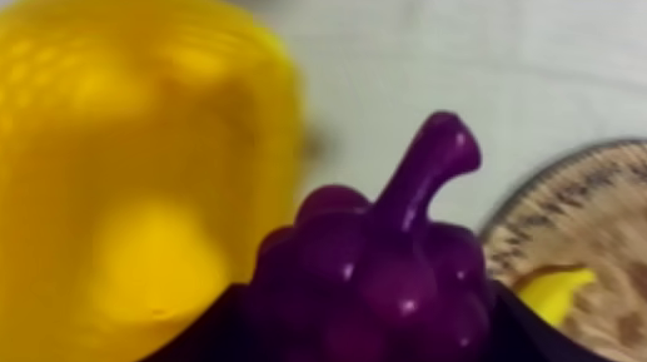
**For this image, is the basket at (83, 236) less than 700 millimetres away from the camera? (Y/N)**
Y.

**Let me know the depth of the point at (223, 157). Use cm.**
31.6 centimetres, roughly.

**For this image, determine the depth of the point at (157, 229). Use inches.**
The depth is 12.7 inches.

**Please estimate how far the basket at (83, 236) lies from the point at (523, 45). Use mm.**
338 millimetres or so.

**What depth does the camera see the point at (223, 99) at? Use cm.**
Looks like 31.0 centimetres.

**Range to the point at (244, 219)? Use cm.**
Maybe 31.8 centimetres.

